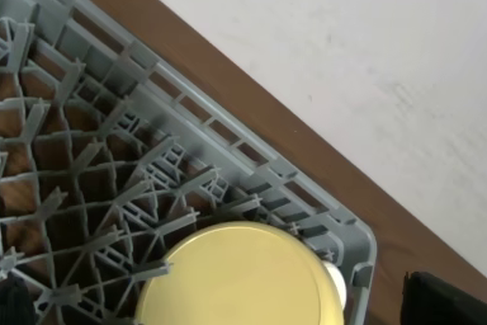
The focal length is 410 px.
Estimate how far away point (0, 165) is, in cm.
35.9
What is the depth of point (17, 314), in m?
0.09
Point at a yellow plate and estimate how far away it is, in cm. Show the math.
Position in the image: (241, 316)
Edges: (140, 300), (337, 300)
Span in pixels = 337 − 140 = 197 px
Real span ≈ 17.0 cm
Depth = focal length × real span / span in pixels = 410 × 17.0 / 197 = 35.4 cm
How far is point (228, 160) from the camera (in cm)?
46.8
